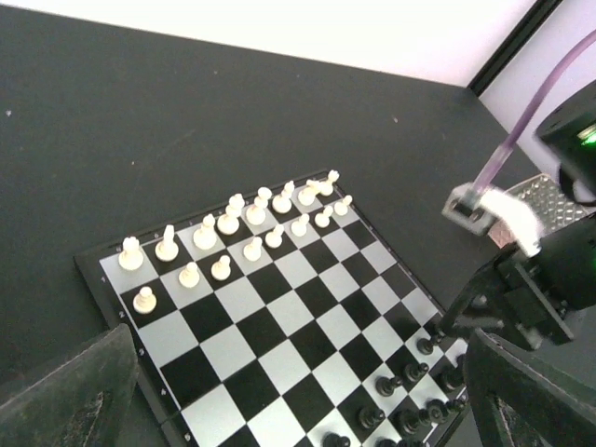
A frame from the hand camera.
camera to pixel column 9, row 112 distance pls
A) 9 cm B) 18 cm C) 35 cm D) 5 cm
C) 35 cm
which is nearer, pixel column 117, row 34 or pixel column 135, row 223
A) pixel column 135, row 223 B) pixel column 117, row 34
A) pixel column 135, row 223
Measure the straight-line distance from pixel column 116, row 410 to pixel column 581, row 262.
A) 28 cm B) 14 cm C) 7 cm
A) 28 cm
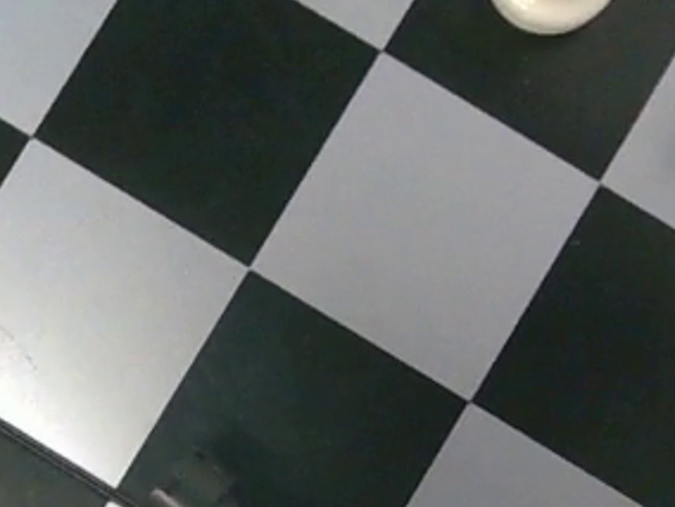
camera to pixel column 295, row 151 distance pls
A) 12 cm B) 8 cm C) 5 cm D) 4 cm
A) 12 cm
